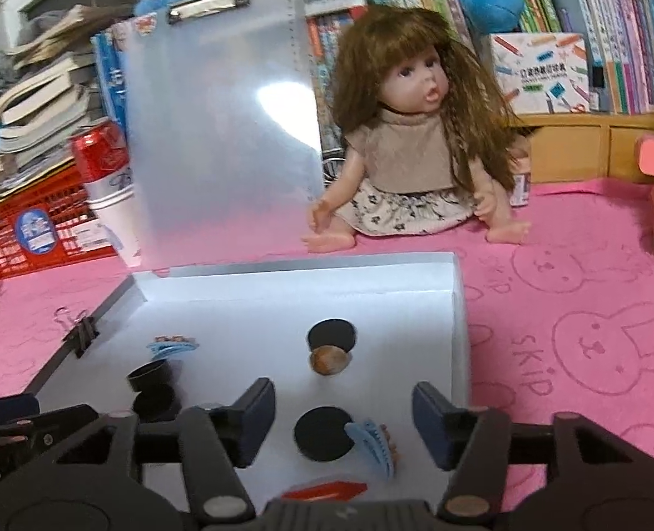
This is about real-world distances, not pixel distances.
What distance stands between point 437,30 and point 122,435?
1.208 ft

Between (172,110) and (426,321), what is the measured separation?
0.366 m

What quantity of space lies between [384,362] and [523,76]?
0.357 m

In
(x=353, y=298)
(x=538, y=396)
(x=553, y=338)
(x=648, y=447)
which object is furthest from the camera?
(x=353, y=298)

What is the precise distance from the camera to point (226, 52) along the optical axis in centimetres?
41.9

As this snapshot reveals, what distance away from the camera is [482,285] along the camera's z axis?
306 millimetres

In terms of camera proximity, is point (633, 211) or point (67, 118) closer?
point (633, 211)

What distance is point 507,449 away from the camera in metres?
0.070

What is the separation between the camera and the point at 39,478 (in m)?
0.052

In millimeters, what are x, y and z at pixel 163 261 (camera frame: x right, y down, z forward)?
(-187, -6, 449)

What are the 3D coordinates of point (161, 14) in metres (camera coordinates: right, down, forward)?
(-0.199, -0.301, 0.400)

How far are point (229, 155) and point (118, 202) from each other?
5.60 inches

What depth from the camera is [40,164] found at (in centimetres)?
45.8

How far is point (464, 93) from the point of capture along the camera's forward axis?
350mm

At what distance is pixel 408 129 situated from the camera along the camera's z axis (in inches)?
14.50

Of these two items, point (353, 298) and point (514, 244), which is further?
point (514, 244)

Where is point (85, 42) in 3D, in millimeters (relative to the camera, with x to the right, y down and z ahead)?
(-322, -299, 424)

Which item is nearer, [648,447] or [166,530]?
[166,530]

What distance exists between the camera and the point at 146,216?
446 mm

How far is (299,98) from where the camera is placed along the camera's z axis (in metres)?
0.419

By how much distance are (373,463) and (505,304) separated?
0.519 ft

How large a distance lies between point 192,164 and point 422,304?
0.303 m

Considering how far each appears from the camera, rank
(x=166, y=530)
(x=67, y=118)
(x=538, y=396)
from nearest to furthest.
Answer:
(x=166, y=530)
(x=538, y=396)
(x=67, y=118)
